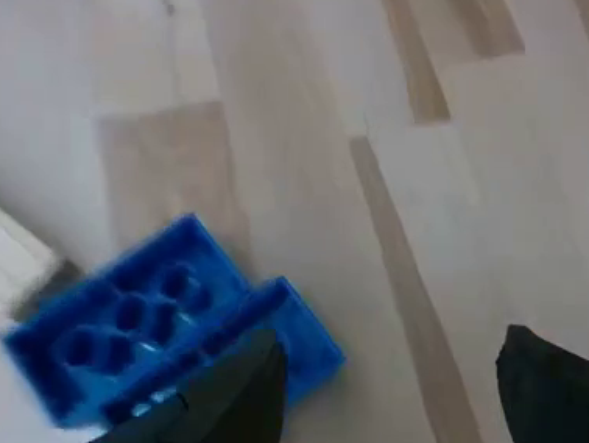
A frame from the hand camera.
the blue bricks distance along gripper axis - 3.4 centimeters
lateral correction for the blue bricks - Left
